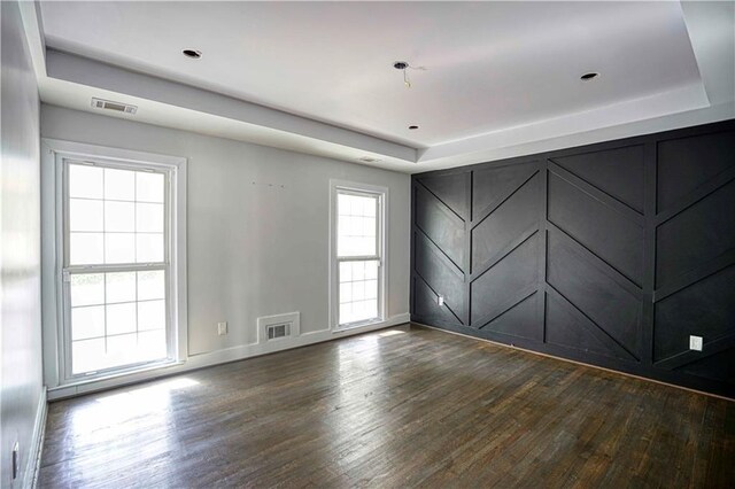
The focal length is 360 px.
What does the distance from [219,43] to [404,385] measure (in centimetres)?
314

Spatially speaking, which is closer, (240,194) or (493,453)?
(493,453)

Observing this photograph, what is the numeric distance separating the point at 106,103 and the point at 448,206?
13.9ft

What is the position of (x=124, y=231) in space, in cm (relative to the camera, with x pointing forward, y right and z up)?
(343, -228, 12)

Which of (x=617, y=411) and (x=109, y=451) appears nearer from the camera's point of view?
(x=109, y=451)

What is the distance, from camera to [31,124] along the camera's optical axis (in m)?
2.33

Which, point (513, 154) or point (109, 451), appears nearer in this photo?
point (109, 451)

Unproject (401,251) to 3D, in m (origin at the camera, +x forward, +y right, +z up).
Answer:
(5.93, 0.55, -0.12)

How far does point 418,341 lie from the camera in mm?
4945

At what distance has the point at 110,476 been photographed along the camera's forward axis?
6.91 ft

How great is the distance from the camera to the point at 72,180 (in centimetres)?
315

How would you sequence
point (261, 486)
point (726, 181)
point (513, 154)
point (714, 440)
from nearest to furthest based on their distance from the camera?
1. point (261, 486)
2. point (714, 440)
3. point (726, 181)
4. point (513, 154)

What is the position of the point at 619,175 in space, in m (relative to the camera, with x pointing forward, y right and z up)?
(3.85, 2.66, 0.73)

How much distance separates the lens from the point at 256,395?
319 cm

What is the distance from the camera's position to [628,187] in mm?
3791

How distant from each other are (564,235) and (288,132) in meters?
3.34

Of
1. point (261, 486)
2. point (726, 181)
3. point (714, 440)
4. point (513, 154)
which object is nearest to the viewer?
point (261, 486)

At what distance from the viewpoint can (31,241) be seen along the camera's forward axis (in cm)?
232

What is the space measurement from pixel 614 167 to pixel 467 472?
136 inches

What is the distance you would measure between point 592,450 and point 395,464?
4.30 ft

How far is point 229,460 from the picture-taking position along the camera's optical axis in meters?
2.26

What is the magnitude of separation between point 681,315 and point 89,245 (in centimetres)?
551

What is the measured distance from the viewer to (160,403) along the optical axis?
9.92ft
